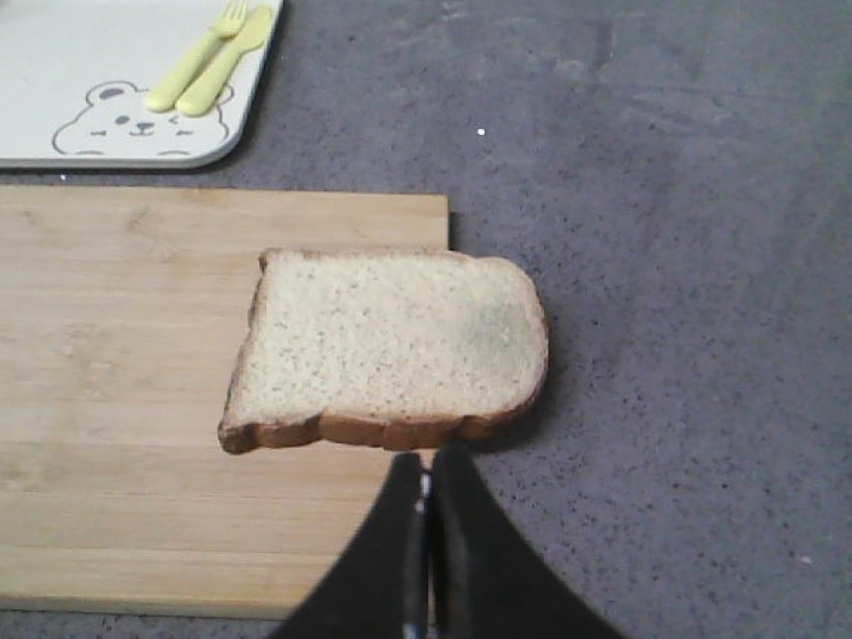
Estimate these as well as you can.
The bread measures 14 cm across.
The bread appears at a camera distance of 32 cm.
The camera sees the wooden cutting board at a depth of 37 cm.
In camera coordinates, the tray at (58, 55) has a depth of 56 cm.
